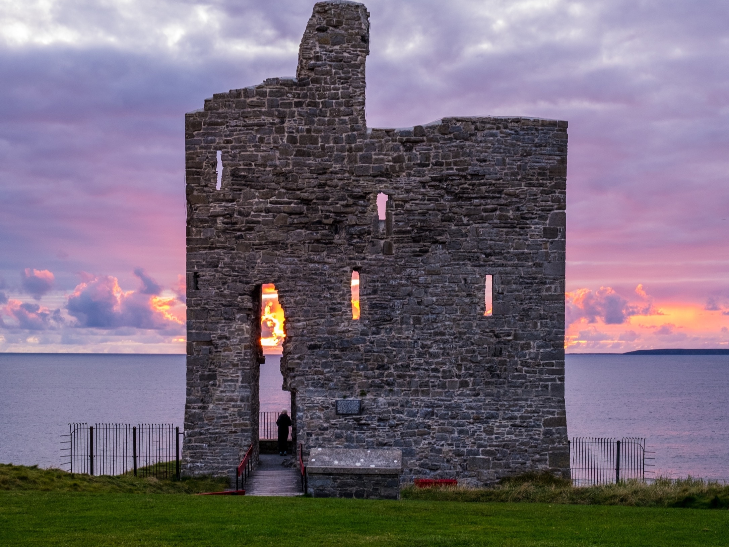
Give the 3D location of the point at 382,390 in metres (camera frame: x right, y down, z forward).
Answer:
(0.43, 2.76, 17.70)

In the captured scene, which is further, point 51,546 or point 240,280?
point 240,280

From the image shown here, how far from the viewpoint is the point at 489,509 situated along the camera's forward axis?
12.7 meters

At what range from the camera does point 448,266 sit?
704 inches

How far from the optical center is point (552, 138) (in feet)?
59.8

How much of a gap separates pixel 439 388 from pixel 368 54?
8.22 metres

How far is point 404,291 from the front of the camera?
58.5ft

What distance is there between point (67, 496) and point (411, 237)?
9256 millimetres

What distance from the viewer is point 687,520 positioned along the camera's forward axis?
11.7 m

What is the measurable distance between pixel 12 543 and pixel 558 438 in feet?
40.4

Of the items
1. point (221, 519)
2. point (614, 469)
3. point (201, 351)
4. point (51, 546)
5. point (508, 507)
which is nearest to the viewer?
point (51, 546)

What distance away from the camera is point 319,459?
44.1 ft

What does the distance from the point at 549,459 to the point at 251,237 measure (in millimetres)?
8780

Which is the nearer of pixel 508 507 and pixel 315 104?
pixel 508 507

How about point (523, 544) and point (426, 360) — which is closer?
point (523, 544)

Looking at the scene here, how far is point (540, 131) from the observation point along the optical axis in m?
18.2

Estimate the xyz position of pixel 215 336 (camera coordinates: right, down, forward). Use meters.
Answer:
(-3.51, 1.49, 17.73)

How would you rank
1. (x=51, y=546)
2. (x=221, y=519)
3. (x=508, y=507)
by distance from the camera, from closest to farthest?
1. (x=51, y=546)
2. (x=221, y=519)
3. (x=508, y=507)

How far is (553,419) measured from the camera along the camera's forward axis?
17.7m

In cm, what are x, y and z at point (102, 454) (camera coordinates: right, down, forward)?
(-1248, 865, 3589)

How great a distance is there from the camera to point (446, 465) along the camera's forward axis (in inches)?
692

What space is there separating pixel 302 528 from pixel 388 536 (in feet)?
4.11

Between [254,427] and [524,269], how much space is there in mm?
7686
